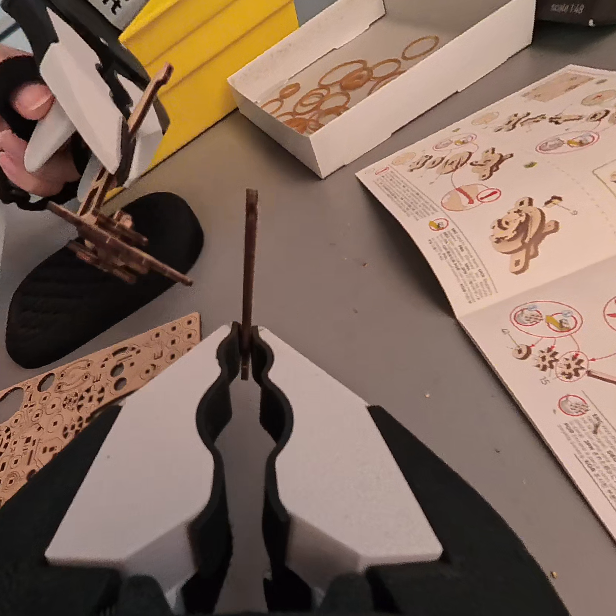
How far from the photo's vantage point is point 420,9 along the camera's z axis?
41.0cm

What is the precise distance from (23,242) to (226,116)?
270 millimetres

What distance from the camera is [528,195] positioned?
0.219m

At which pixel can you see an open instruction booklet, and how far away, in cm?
(588,285), 19.4 cm

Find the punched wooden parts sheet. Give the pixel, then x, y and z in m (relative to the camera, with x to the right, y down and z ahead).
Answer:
(59, 417), at (-0.164, 0.072, 0.242)

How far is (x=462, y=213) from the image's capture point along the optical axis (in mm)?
225

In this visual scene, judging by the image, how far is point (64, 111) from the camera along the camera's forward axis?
175mm

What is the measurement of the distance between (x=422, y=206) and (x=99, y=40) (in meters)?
0.195

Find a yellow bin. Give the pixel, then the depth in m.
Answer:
[217, 26], 0.399 m

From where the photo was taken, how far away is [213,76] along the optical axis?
421mm

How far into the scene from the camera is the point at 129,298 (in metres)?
0.287

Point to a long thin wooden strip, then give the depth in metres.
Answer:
(248,264), 0.116 metres

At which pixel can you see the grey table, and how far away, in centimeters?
(334,275), 25.0 centimeters

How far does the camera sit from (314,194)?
309 mm

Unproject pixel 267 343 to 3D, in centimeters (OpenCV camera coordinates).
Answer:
(-1.3, 1.1, 11.9)

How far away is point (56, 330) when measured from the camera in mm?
283

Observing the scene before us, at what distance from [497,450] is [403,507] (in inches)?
4.24

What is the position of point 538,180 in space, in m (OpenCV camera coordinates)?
(0.106, -0.057, 0.223)
